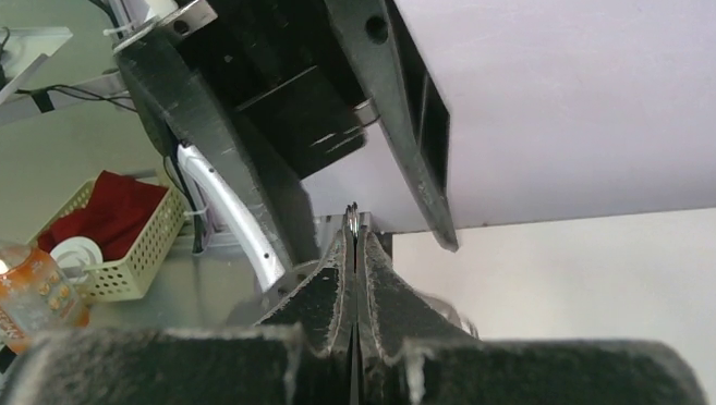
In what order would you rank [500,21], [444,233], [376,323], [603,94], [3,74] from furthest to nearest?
[603,94] > [500,21] > [3,74] > [444,233] > [376,323]

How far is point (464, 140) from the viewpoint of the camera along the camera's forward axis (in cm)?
73.9

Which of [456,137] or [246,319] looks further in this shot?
[456,137]

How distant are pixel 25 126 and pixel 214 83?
951 millimetres

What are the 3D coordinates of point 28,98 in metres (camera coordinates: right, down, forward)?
(-0.463, -0.147, 0.653)

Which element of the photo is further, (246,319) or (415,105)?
(246,319)

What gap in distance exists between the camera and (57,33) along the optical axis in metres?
0.53

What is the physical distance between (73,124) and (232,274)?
0.46 meters

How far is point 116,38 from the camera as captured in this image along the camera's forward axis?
65.3cm

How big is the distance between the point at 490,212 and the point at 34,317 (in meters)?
0.69

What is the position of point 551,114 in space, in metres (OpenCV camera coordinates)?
(0.294, -0.133, 0.704)

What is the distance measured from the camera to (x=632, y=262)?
64.5cm

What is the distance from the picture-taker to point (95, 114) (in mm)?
881

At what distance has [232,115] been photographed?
18.0 cm

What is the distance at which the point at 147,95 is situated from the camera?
170 mm

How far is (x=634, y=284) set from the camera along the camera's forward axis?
0.61 metres

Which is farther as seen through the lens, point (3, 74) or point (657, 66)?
point (657, 66)

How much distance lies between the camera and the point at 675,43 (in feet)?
2.07

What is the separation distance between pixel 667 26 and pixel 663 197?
0.29 m

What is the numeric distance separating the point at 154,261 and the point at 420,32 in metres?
0.55

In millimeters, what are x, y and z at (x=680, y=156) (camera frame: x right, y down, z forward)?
(509, -73, 730)

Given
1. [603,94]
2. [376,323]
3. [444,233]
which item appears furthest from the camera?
[603,94]

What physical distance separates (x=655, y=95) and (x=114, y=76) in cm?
78.9
